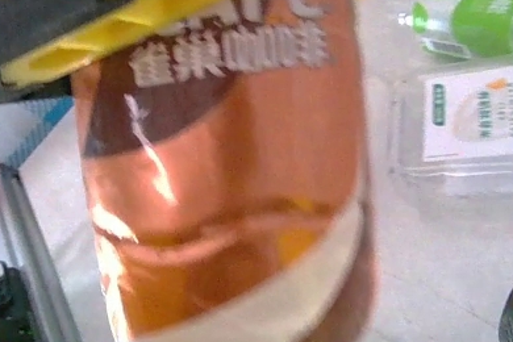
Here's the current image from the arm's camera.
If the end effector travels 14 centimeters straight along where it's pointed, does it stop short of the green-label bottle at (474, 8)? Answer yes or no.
Yes
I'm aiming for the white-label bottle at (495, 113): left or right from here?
Right
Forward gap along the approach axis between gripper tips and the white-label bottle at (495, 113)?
206 millimeters
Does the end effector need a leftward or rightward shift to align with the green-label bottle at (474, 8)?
Right
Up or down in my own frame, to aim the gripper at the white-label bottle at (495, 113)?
Down
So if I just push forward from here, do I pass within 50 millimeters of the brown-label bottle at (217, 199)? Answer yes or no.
Yes
